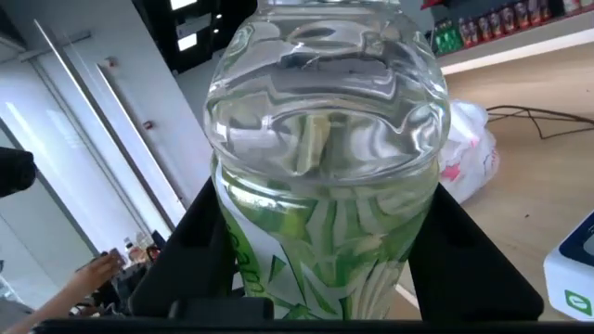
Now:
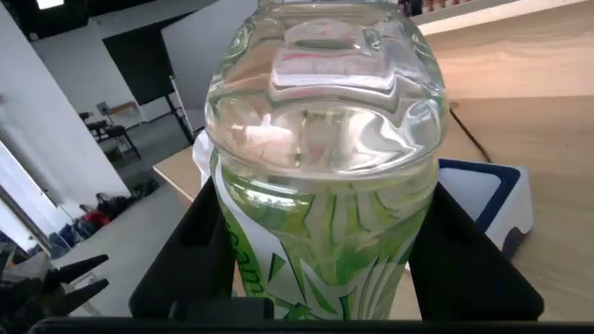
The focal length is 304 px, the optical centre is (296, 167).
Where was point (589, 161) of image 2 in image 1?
out of view
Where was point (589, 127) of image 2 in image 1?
out of view
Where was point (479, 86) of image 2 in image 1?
out of view
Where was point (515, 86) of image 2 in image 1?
out of view
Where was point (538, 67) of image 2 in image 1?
out of view
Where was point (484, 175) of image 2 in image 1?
out of view
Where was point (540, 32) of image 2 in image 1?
out of view
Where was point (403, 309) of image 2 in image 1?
out of view
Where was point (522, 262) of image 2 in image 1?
out of view
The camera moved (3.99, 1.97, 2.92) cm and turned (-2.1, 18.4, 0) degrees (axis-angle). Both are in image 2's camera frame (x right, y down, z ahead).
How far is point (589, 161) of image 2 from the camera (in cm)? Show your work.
Match in image 1: out of view, so can't triangulate
Estimated depth: about 34.7 cm
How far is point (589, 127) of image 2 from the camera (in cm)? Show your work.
Match in image 1: out of view, so can't triangulate
Estimated depth: about 39.7 cm
